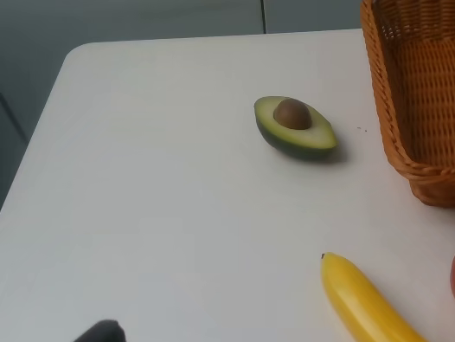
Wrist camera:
### In a 180-degree rotated copy of this photo, is the gripper to the right of the banana seen at (384, 334)?
yes

### Is it true that the banana seen at (384, 334) is anywhere but the right half of the image?
no

